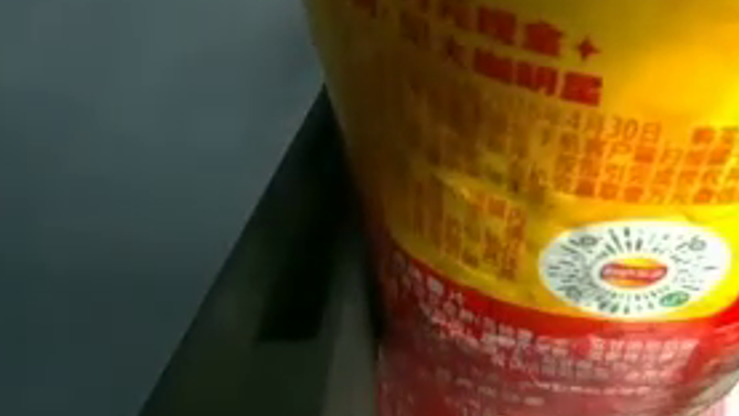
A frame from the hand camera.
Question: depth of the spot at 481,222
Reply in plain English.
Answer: I'd estimate 6.9 cm.

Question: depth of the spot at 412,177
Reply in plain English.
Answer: I'd estimate 7.0 cm.

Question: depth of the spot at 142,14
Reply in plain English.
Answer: I'd estimate 30.0 cm.

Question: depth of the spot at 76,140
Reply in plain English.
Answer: I'd estimate 27.4 cm.

